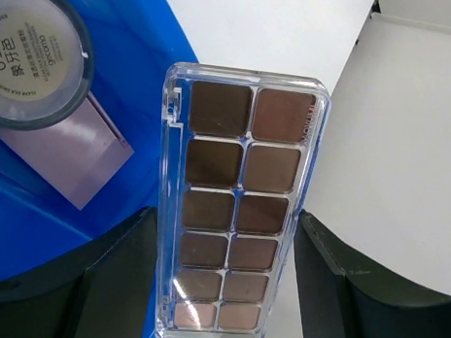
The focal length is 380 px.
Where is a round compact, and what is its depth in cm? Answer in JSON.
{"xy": [11, 47], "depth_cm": 14.6}
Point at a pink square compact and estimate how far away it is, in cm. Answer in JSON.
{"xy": [74, 156], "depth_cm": 21.3}
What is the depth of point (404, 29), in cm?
57.9
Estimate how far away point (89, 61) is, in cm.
17.3
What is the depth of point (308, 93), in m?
0.115
